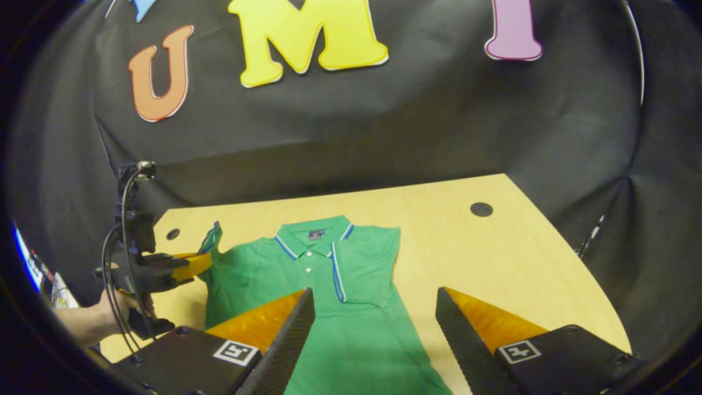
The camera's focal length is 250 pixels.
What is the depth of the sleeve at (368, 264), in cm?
45.9
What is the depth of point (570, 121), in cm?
50.2
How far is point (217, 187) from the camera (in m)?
0.626
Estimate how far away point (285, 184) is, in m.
0.635
